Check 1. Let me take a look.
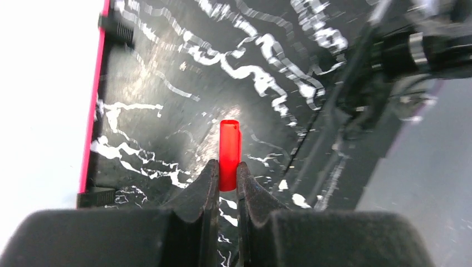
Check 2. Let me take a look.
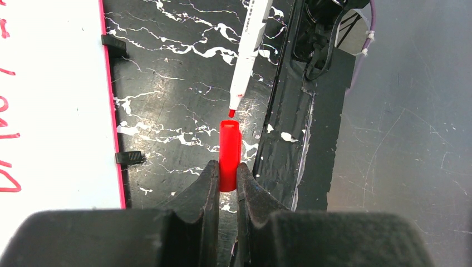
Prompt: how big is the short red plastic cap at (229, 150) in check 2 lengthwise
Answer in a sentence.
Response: The maximum extent of the short red plastic cap at (229, 150) in check 2 is roughly 0.042 m.

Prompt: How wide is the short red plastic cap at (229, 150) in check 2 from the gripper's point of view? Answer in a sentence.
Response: To fit around the short red plastic cap at (229, 150) in check 2, the fingers should spread 0.012 m.

